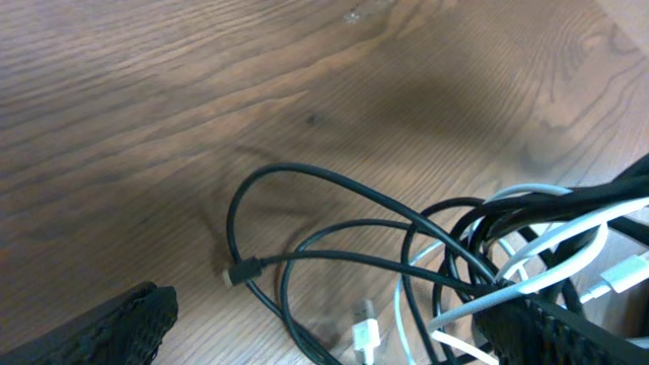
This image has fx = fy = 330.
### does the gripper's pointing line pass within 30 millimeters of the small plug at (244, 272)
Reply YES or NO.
NO.

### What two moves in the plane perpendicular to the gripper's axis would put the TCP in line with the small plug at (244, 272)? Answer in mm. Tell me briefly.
It's 50 millimeters left and 68 millimeters down.

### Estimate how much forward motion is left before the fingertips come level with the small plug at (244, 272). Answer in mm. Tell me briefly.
Approx. 89 millimeters.

